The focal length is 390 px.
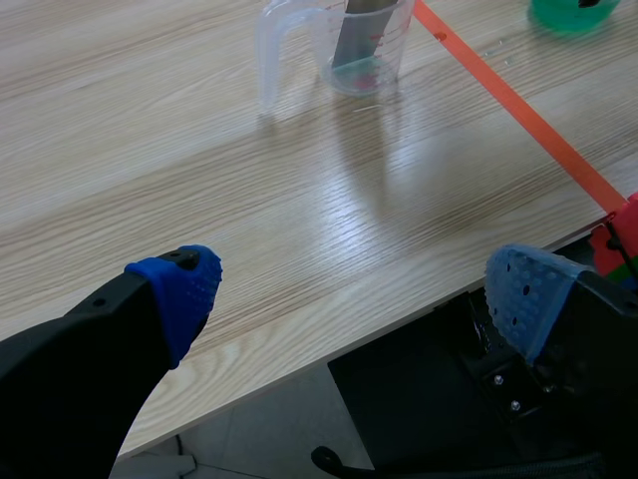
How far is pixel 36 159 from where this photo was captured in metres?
0.34

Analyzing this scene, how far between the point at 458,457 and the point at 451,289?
25.6 centimetres

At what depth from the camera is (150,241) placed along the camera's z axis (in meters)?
0.30

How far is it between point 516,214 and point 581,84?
0.15 meters

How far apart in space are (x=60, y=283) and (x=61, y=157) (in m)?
0.13

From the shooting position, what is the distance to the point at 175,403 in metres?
0.24

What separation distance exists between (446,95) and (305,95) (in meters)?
0.12

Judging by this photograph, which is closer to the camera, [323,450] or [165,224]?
[165,224]

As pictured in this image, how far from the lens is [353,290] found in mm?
270

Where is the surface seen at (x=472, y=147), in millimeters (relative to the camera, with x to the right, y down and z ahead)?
(122, -82, 318)

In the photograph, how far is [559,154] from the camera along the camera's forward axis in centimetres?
31.0

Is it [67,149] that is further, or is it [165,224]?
[67,149]

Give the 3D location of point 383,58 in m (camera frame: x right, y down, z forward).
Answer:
(0.049, -0.154, 0.317)

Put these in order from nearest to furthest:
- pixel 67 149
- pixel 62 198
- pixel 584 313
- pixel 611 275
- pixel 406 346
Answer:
pixel 584 313 < pixel 611 275 < pixel 62 198 < pixel 67 149 < pixel 406 346

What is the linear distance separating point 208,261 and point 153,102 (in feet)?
1.04

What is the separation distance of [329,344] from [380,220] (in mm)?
100

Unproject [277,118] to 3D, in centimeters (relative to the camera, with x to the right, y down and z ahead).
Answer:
(-4.0, -11.4, 34.6)

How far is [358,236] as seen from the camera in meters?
0.29

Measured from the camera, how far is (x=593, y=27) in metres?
0.37

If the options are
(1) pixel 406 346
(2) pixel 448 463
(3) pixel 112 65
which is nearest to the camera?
(3) pixel 112 65

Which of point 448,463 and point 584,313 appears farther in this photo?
point 448,463

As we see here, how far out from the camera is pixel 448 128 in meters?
0.33

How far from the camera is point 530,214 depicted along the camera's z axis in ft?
0.94
